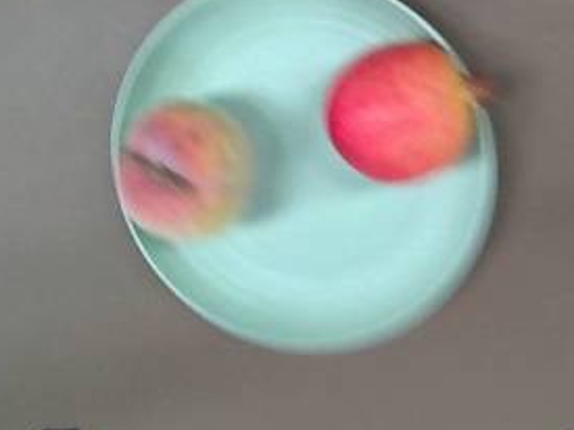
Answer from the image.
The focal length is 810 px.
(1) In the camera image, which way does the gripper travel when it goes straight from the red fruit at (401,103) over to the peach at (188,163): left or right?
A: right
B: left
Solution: B
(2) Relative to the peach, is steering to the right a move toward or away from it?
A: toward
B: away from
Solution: B
